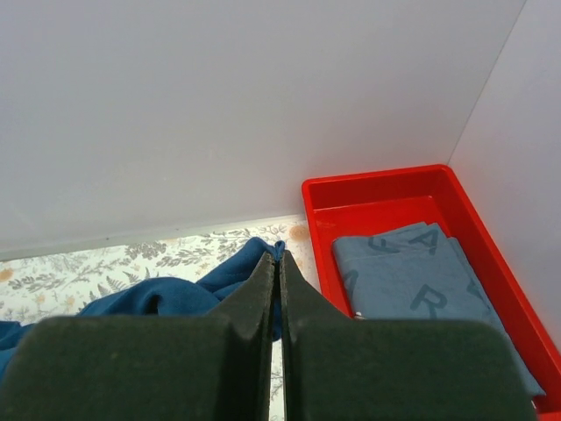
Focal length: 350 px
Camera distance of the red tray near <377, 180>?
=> Depth: 664 millimetres.
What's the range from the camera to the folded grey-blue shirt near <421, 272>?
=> Around 585 millimetres.
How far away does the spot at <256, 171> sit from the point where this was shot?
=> Approximately 624 millimetres.
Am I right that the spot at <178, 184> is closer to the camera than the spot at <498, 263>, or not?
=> No.
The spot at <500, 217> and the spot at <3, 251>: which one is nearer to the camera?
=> It looks like the spot at <500, 217> is nearer.
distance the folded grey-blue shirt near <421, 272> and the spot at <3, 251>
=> Somewhere around 804 millimetres.
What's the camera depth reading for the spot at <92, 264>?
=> 657 millimetres.
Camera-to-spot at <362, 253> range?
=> Estimated at 602 millimetres.
